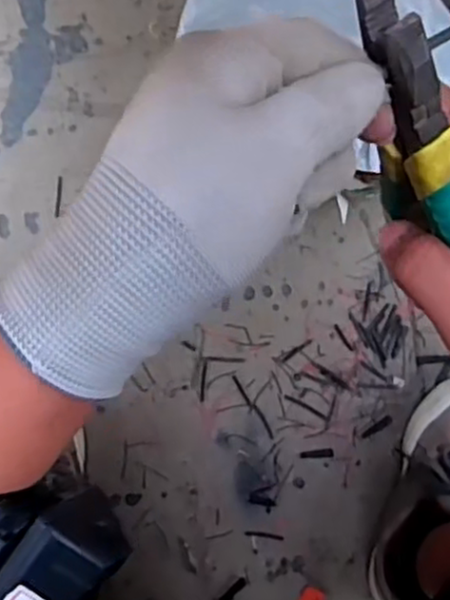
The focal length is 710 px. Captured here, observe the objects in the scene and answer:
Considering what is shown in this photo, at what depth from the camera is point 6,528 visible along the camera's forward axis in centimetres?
24.7

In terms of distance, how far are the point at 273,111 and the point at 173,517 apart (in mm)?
654

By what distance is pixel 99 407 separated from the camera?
2.551 feet

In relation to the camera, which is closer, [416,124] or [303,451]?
[416,124]

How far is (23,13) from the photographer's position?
0.799 metres

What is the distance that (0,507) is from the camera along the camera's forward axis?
24.6cm

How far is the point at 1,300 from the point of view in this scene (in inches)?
8.78

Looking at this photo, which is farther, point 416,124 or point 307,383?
point 307,383

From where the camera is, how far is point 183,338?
2.583 feet

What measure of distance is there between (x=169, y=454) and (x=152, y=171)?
24.45 inches

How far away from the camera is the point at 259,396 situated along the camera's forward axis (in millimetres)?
802

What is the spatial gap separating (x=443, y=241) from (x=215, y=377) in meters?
0.535

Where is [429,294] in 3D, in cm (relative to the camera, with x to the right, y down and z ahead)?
(8.0, -0.2, 28.1)

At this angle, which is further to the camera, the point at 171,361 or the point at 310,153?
the point at 171,361

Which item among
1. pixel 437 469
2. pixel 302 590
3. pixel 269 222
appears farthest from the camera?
pixel 302 590

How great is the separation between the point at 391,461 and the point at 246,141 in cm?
66.8

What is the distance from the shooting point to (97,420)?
77.8cm

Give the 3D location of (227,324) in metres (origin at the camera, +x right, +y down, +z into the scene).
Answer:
(0.003, 0.029, 0.802)

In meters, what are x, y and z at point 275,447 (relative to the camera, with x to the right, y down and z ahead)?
(0.057, 0.168, 0.802)

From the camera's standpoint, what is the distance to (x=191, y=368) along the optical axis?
793mm

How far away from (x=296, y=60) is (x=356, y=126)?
0.094 feet

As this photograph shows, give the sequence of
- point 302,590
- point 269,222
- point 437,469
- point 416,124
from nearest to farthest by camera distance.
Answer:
point 269,222
point 416,124
point 437,469
point 302,590

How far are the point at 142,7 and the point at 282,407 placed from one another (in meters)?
0.477
